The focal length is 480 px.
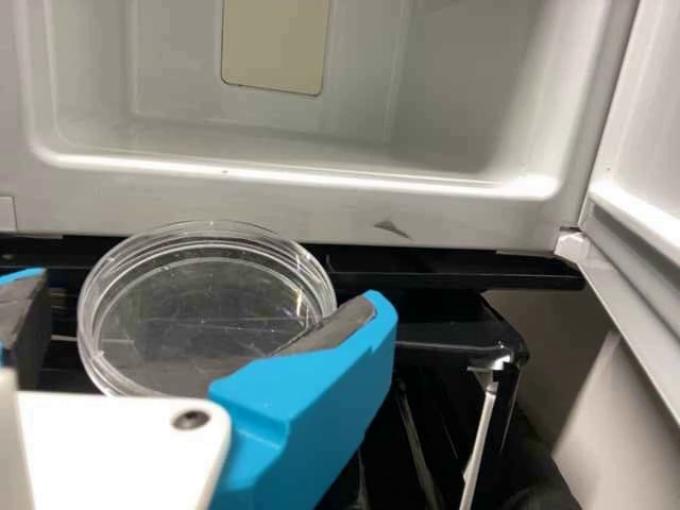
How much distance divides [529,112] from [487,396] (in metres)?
0.175

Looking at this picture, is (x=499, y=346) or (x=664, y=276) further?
(x=499, y=346)

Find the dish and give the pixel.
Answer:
(202, 319)

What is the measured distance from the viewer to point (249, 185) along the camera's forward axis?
0.756 ft

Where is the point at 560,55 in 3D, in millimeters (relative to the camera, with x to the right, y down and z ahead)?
(127, -114, 275)

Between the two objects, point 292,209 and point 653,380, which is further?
point 292,209

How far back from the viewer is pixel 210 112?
47.2 cm

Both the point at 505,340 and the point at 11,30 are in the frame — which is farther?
the point at 505,340

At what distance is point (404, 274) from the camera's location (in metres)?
0.256

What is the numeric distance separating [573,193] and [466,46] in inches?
6.72

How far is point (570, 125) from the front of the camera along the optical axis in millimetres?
267

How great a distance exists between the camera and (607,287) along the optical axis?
205 mm

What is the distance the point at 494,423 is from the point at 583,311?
120 mm

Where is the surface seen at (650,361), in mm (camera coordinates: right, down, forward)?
(96, 33, 148)

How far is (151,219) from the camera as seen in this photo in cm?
22.3

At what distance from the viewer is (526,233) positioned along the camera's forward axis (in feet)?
0.924

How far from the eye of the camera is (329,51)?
1.577 feet

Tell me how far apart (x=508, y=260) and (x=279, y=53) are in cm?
31.8
